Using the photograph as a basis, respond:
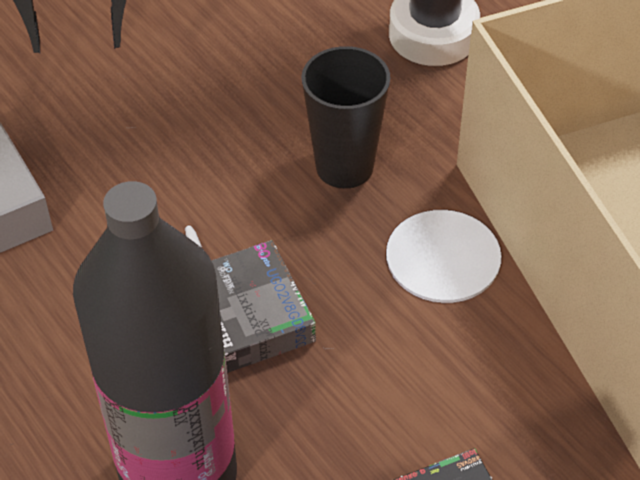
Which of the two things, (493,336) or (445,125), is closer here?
(493,336)

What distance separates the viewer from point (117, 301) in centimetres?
78.7

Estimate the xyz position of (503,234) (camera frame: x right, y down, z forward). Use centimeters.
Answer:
(15.5, -0.5, 113.5)

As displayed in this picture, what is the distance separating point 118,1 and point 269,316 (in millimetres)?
295

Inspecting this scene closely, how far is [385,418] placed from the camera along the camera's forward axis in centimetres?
103.3

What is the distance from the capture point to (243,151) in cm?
120.7

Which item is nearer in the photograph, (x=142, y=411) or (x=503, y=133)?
(x=142, y=411)

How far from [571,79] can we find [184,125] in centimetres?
34.9

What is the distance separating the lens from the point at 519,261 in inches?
44.00

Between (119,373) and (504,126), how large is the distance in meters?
0.397

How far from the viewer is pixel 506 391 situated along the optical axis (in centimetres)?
104.7

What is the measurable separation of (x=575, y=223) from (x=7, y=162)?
0.479 m

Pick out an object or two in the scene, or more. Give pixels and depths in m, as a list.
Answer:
- box (260, 307): 1.066 m
- coaster (443, 256): 1.126 m

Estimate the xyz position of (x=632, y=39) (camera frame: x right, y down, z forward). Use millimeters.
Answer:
(267, -171, 1148)

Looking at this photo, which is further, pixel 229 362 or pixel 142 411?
pixel 229 362

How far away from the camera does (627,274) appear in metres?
0.928

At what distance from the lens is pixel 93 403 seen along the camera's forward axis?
1043 millimetres

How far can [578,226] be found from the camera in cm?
98.3
